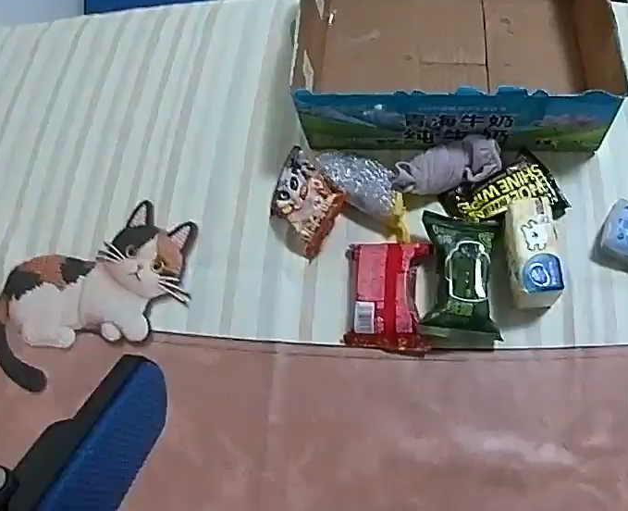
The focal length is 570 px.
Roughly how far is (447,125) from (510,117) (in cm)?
6.6

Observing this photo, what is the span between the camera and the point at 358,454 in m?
0.518

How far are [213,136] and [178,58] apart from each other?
0.144 m

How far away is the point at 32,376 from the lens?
1.961ft

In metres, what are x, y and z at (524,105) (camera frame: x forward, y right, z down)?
(0.509, 0.202, -0.144)

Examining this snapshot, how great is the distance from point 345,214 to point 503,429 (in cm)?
27.3

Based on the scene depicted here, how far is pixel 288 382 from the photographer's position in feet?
1.812

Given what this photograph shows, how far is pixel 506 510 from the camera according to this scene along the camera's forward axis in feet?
1.560

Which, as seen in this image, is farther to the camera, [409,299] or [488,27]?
[488,27]

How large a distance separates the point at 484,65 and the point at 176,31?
0.422 metres

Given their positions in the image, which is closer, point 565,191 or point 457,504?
point 457,504

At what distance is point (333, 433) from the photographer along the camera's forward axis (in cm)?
52.9

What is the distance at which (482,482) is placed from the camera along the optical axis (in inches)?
19.25

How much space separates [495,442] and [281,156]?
381 millimetres

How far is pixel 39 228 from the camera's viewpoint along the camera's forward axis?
0.662 metres

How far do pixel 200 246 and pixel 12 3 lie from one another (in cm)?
65.0

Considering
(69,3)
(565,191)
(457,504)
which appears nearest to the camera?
(457,504)

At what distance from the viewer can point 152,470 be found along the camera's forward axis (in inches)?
21.35

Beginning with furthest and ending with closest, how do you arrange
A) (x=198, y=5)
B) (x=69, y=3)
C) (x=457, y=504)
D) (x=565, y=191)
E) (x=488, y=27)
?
1. (x=69, y=3)
2. (x=198, y=5)
3. (x=488, y=27)
4. (x=565, y=191)
5. (x=457, y=504)

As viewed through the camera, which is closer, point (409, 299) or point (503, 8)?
point (409, 299)

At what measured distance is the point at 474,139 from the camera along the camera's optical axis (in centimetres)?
55.7

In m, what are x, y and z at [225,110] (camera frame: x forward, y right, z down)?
(0.674, -0.111, -0.173)

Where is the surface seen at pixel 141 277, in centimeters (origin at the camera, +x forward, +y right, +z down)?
(61.7, -19.3, 2.7)
